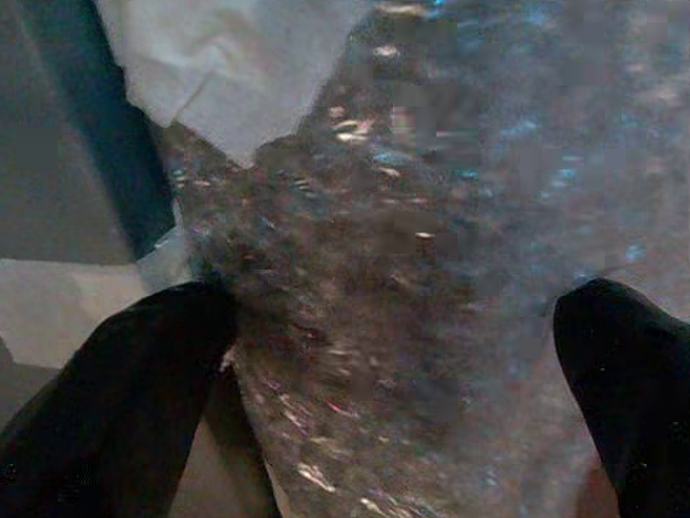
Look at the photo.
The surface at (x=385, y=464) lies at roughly 10.5 centimeters from the camera.
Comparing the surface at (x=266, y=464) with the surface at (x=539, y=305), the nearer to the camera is the surface at (x=539, y=305).
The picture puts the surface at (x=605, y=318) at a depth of 8.0 centimeters.
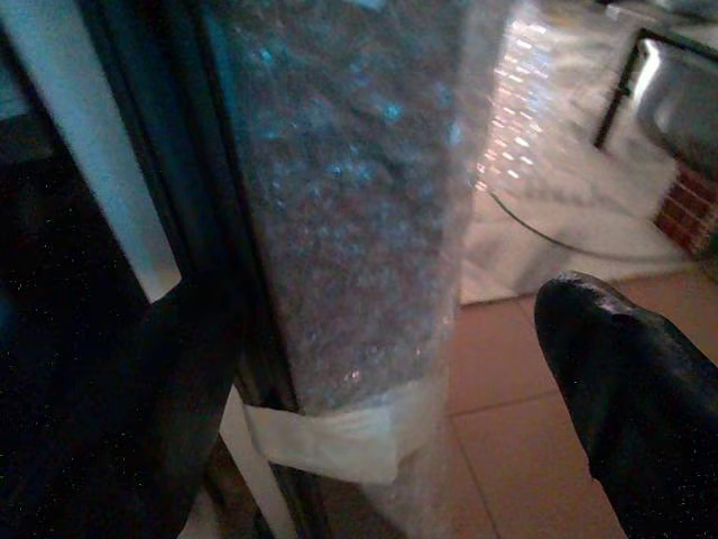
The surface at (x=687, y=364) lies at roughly 6.3 centimeters from the camera.
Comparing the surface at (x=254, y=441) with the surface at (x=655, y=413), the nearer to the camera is the surface at (x=655, y=413).
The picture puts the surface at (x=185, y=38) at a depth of 6.9 centimeters.
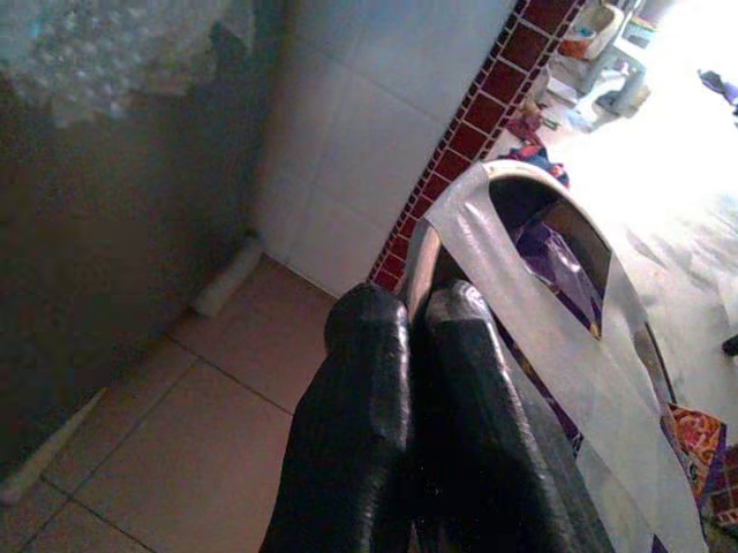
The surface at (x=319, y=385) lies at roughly 6.7 centimeters from the camera.
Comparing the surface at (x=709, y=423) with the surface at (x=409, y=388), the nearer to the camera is the surface at (x=409, y=388).
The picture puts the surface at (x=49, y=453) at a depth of 65.8 centimeters.
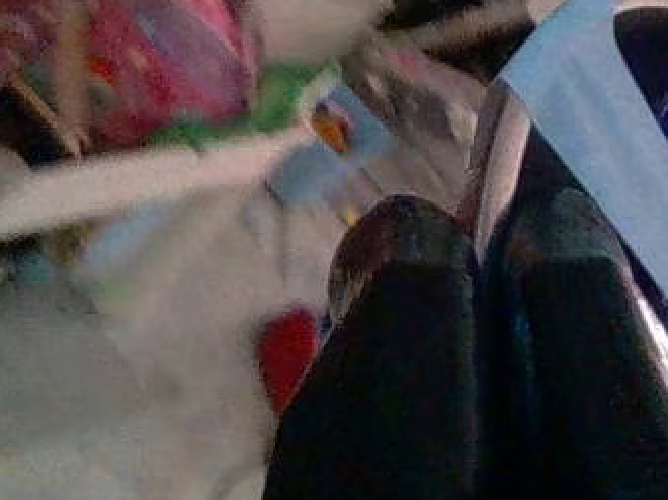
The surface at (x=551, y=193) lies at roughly 9.8 centimeters from the camera.
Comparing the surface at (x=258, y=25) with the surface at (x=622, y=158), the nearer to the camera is the surface at (x=622, y=158).
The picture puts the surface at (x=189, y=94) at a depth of 79.5 centimeters.
